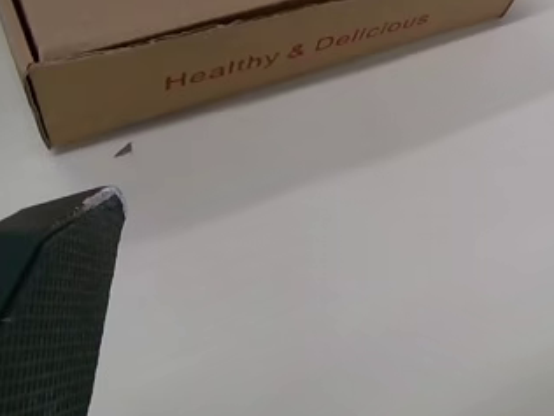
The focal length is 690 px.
the spot at pixel (402, 58) camera range (centimeters): 25.8
the spot at pixel (421, 76) depth estimate (centimeters): 25.4
Distance (the spot at pixel (351, 213), the spot at pixel (218, 204)) (centimeters): 4.4
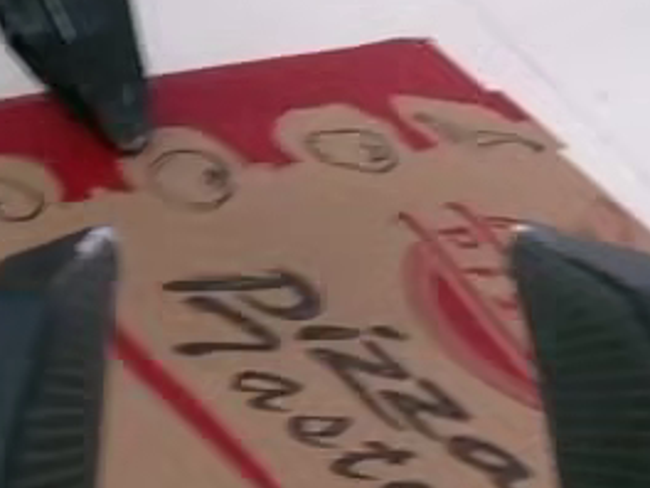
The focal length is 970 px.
the spot at pixel (301, 203) camera range (centimeters): 23.4
the spot at pixel (437, 457) depth estimate (centimeters): 18.7
Distance (the spot at pixel (301, 203), the spot at pixel (72, 294)) (centimeters): 15.9
